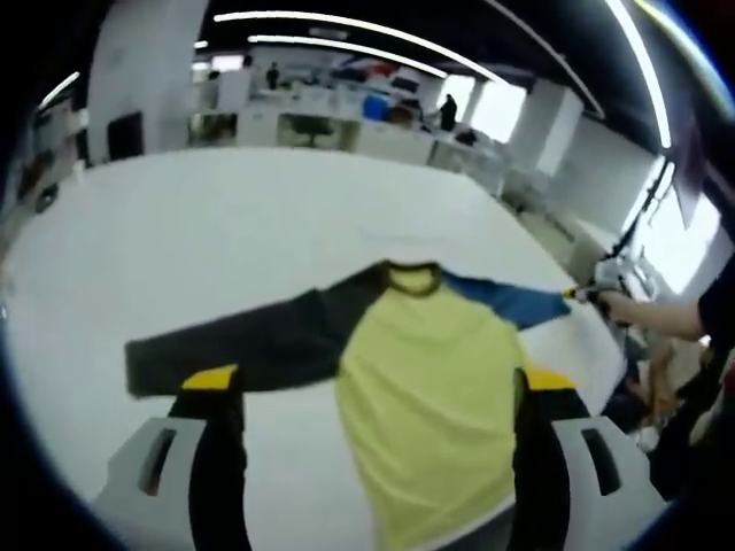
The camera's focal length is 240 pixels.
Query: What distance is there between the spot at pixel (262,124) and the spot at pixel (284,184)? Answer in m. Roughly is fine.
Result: about 1.72 m
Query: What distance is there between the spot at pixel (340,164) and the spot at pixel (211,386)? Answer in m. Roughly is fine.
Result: about 0.87 m
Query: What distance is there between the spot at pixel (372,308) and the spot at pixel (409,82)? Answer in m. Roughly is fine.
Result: about 5.43 m
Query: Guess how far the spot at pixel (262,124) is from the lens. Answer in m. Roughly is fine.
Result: about 1.75 m
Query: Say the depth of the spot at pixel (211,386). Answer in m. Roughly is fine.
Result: about 0.08 m
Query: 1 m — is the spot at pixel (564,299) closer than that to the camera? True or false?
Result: true
